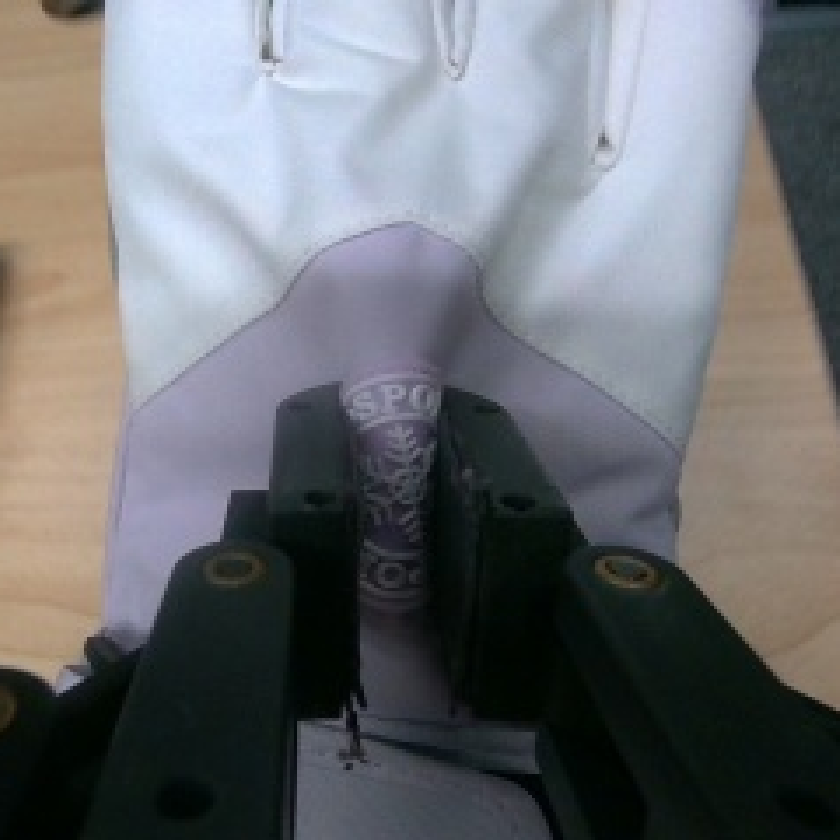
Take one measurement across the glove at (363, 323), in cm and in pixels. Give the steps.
Physical span ≈ 9.7 cm
Opposite edges: (124, 323), (715, 323)
Span in the image = 715 − 124 = 591 px
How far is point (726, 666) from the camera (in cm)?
5.8
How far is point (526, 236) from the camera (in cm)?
11.4
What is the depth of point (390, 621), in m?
0.090
